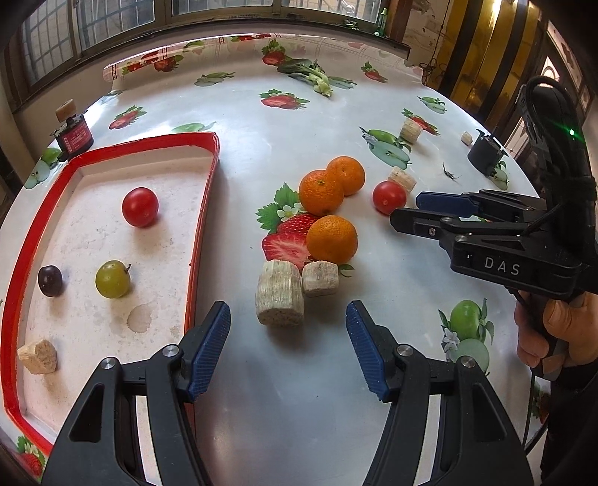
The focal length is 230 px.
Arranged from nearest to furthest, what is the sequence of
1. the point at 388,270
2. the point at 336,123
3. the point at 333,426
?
the point at 333,426 → the point at 388,270 → the point at 336,123

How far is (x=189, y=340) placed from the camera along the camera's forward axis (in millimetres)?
82

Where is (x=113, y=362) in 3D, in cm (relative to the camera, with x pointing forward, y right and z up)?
(6.0, -6.6, -4.4)

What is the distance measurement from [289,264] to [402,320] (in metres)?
0.093

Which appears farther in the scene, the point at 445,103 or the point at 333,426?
the point at 445,103

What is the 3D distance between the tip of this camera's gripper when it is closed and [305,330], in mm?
24

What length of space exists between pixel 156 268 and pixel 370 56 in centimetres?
68.7

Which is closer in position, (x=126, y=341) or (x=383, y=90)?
(x=126, y=341)

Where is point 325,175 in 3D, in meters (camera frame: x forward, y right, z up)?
(0.169, 0.029, 0.053)

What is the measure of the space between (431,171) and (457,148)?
0.159 m

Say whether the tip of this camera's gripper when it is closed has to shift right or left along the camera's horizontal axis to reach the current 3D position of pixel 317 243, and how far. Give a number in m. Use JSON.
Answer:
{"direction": "right", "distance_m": 0.020}

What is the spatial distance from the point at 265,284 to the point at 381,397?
3.43 inches

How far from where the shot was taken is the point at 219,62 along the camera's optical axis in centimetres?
39.7

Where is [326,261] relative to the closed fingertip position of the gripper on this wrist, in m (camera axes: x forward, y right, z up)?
(0.009, 0.024, 0.025)

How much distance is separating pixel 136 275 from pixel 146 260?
0.55 inches

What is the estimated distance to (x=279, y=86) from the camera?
345mm

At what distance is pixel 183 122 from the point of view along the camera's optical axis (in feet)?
0.846

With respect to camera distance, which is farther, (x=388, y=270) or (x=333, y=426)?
(x=388, y=270)

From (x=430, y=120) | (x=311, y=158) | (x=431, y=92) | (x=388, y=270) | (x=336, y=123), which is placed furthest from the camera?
(x=431, y=92)

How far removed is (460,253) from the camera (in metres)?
0.095

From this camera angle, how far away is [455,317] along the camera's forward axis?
0.486ft

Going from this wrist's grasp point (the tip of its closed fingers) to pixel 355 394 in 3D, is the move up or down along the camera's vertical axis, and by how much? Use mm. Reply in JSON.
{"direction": "down", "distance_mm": 59}

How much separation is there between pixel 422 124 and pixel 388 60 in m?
0.320

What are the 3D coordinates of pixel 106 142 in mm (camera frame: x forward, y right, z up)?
(238, -269, 154)

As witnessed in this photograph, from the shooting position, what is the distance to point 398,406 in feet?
0.159

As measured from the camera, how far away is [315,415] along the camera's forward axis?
0.110m

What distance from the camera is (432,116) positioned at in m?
0.376
